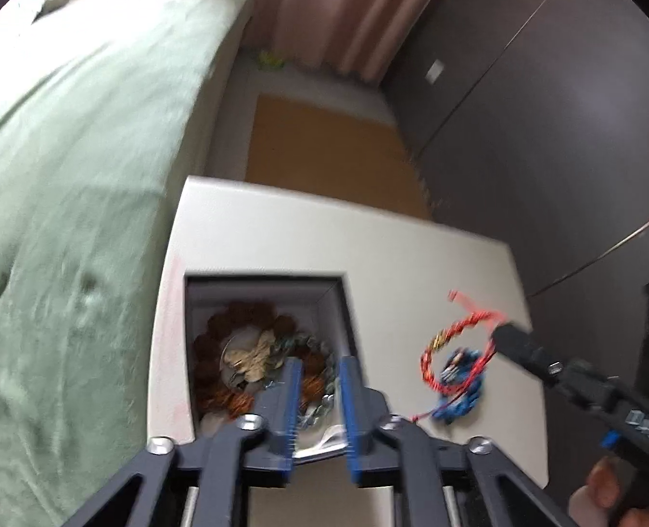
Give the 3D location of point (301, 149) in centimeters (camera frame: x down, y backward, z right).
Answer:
(-40.8, -100.1, -7.8)

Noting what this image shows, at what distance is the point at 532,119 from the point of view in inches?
24.74

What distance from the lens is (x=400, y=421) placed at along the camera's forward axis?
0.074 meters

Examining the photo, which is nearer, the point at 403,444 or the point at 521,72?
the point at 403,444

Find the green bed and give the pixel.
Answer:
(52, 186)

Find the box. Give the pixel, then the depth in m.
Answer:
(263, 292), 0.193 m

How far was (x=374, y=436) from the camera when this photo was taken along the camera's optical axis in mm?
71

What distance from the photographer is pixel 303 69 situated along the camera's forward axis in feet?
4.417

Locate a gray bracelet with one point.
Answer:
(316,407)

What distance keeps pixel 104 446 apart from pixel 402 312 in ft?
0.913

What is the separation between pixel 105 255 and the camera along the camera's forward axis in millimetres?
196

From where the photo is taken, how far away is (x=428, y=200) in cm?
108.8

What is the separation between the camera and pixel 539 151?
61.8 centimetres

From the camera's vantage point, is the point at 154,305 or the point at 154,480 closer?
the point at 154,480

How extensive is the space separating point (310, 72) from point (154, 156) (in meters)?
1.422

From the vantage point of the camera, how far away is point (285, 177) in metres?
0.909

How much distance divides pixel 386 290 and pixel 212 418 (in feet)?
0.623

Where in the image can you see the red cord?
[456, 330]

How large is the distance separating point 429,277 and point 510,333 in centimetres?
17.9

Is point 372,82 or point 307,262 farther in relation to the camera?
point 372,82

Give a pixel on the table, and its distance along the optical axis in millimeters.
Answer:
(413, 263), 306 millimeters

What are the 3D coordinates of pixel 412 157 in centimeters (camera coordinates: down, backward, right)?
(-46.9, -121.0, 38.4)
